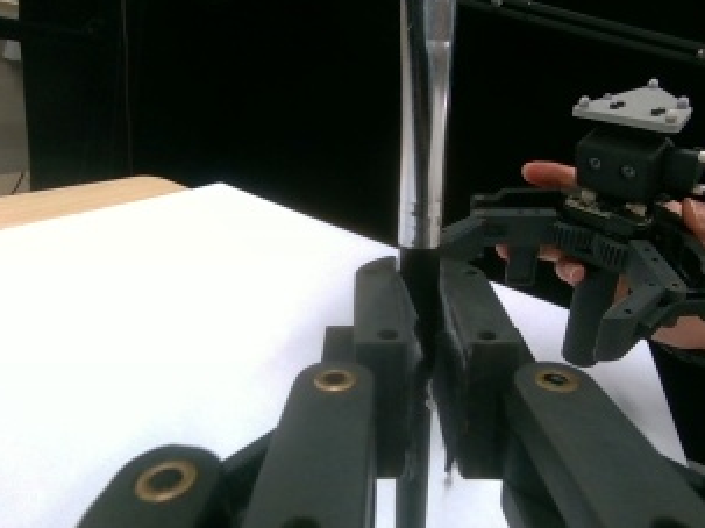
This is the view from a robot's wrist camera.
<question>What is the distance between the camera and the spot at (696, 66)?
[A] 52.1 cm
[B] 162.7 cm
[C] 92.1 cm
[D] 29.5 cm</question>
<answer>[C] 92.1 cm</answer>
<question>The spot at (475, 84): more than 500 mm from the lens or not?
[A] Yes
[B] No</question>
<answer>[A] Yes</answer>
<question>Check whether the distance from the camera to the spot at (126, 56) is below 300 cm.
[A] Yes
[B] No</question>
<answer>[A] Yes</answer>
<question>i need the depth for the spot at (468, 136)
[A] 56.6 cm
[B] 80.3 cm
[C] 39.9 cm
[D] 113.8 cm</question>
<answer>[D] 113.8 cm</answer>
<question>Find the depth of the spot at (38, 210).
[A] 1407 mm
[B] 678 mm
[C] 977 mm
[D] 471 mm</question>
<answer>[D] 471 mm</answer>
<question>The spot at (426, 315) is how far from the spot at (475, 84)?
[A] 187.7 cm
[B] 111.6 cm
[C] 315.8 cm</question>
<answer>[B] 111.6 cm</answer>
